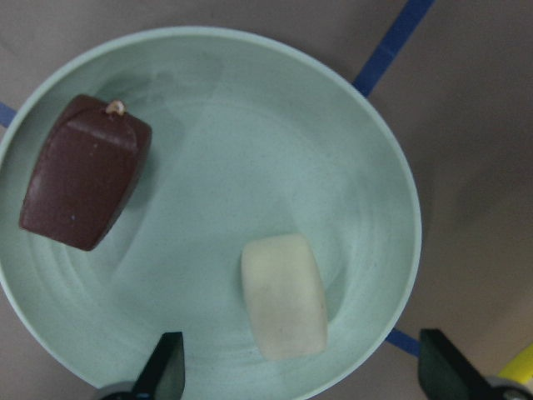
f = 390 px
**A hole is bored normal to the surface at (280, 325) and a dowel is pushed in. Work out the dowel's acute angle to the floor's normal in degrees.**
6

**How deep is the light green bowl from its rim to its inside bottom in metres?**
0.024

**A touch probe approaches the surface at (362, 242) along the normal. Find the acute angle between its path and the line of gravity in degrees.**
26

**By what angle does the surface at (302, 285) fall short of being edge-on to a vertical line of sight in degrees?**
55

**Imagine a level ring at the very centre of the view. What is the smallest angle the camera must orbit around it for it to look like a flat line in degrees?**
70

